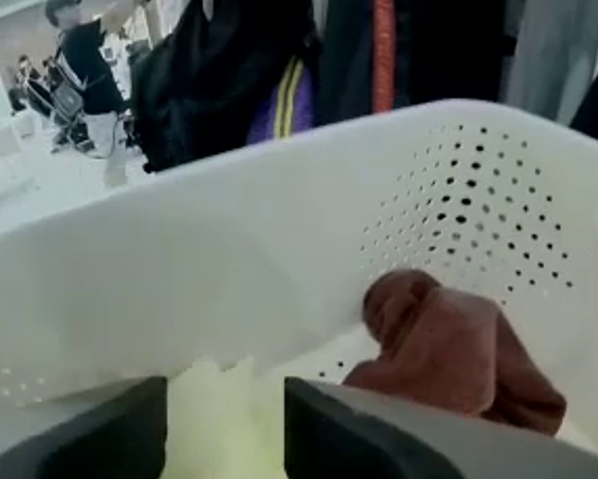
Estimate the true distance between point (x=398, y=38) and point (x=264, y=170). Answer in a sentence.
The direct distance between point (x=398, y=38) and point (x=264, y=170) works out to 38.9 cm.
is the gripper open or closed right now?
it's open, with a clear gap between the two dark fingers.
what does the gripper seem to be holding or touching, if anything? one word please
unclear
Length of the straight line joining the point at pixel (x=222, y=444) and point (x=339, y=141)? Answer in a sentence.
The Euclidean distance from the point at pixel (x=222, y=444) to point (x=339, y=141) measures 15.1 cm.
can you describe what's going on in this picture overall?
the camera is looking into a white plastic basket with small holes in its side, and there's a crumpled reddish-brown cloth inside. something pale yellow shows between the dark gripper fingers at the bottom. behind the basket there are dark hanging clothes or bags, and a person in a dark top and cap stands off to the upper left.
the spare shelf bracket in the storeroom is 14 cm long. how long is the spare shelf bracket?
14 cm long
